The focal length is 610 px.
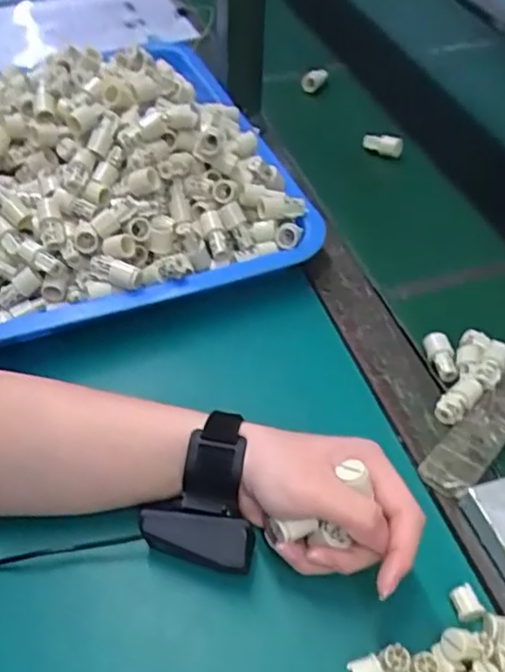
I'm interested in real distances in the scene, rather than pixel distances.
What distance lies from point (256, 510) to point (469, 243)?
2.217 ft

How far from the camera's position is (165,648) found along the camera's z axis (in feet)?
1.129

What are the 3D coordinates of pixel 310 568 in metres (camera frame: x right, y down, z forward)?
(0.034, 0.135, 0.341)

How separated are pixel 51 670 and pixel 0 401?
0.565 feet

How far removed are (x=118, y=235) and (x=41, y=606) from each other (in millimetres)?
288

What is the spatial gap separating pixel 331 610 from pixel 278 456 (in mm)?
106

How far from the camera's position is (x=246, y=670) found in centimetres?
33.5

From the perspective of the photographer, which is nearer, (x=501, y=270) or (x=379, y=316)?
(x=379, y=316)

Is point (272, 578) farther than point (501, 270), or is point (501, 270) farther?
point (501, 270)

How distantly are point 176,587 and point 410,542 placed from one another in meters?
0.151

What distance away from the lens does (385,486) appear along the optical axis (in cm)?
33.8

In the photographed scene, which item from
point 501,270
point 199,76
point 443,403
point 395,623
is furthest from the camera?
point 199,76

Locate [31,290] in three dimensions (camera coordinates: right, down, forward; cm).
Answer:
(-18.4, -3.7, 50.1)

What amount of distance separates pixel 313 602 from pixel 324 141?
32.65 inches

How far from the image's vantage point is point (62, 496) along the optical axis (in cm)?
38.4

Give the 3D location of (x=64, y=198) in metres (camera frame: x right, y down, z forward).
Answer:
(-0.158, -0.114, 0.514)

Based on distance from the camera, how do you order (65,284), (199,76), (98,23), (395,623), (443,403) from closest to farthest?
(395,623), (443,403), (65,284), (199,76), (98,23)

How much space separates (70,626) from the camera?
35.1cm

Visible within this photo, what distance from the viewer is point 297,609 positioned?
361mm

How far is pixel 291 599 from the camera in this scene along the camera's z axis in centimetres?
36.6

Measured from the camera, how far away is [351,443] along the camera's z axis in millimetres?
350

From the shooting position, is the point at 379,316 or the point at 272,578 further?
the point at 379,316

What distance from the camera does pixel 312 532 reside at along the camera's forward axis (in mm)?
345
